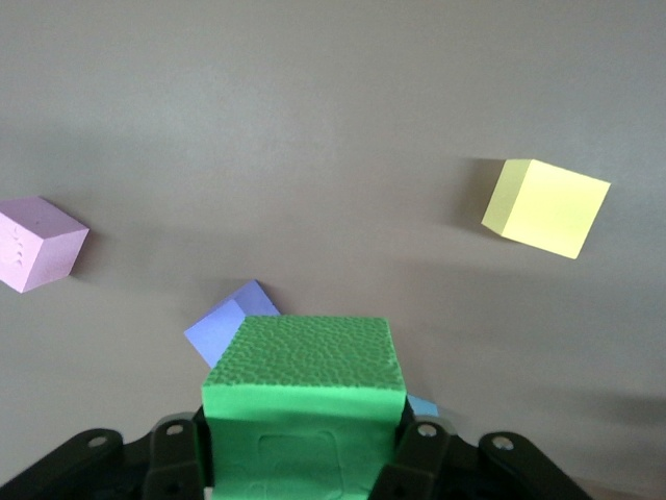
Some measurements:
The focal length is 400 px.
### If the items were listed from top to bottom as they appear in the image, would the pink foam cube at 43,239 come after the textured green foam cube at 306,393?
no

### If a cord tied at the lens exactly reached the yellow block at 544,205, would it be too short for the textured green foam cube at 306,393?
no

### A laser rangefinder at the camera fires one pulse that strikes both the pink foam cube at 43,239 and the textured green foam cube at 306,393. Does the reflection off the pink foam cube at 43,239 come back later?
yes

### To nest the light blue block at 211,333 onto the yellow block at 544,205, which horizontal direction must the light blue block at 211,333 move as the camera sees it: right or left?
right

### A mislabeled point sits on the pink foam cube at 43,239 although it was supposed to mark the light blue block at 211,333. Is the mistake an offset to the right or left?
left

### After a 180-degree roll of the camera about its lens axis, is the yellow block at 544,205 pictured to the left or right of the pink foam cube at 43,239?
left

